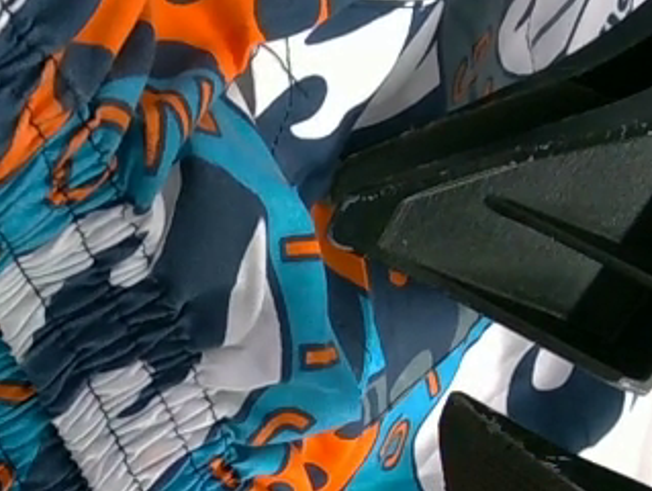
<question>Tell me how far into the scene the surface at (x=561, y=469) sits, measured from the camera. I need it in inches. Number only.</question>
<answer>4.4</answer>
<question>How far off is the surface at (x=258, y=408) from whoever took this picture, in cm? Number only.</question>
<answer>14.4</answer>
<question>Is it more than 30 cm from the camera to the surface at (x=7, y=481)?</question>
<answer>no</answer>
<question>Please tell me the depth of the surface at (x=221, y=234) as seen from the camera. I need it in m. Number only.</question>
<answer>0.136</answer>
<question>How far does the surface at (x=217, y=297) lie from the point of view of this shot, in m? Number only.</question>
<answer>0.137</answer>
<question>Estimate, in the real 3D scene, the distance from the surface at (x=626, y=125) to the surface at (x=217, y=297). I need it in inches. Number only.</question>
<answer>3.4</answer>
